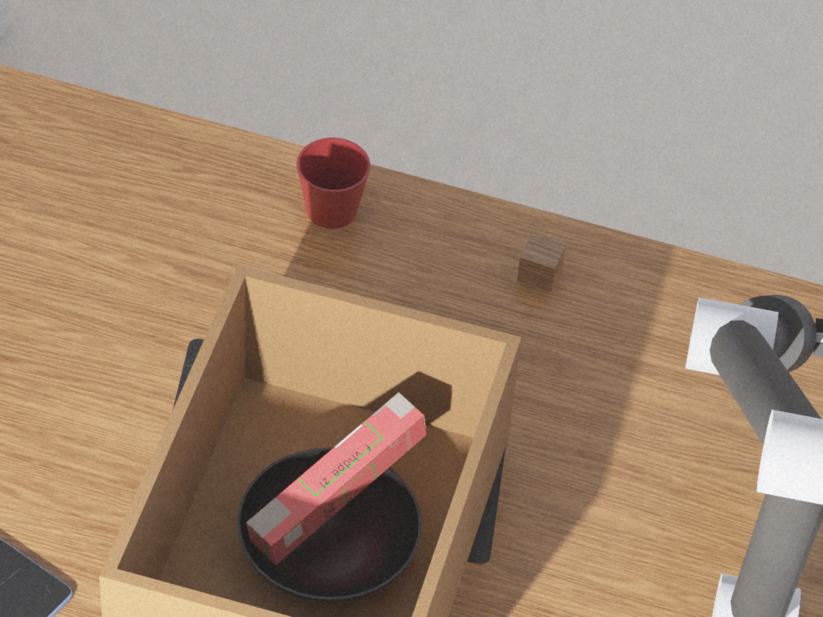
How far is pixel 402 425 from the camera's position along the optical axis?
8.582 ft

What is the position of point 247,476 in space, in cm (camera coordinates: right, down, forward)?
(-16.9, 17.4, 269.0)

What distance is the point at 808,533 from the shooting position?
2.235m

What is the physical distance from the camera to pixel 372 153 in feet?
13.338

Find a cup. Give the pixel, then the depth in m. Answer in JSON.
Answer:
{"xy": [333, 180], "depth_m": 2.940}

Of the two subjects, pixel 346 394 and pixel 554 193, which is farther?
pixel 554 193

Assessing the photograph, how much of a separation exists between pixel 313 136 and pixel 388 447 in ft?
5.041

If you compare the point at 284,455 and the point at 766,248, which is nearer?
the point at 284,455

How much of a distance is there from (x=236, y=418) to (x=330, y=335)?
147mm

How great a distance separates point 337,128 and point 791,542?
196.1cm

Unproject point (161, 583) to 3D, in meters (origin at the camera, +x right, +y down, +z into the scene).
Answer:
(-0.230, 0.254, 2.402)

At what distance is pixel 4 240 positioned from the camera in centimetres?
288.3

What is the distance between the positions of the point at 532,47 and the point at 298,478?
177.3 centimetres

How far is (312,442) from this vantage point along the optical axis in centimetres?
272.3

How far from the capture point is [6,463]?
8.825 ft

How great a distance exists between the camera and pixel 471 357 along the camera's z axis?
8.659 ft

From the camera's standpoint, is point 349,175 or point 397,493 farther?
point 349,175

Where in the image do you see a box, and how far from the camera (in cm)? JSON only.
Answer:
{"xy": [337, 478], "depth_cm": 258.9}

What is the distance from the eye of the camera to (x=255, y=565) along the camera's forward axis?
2.563m
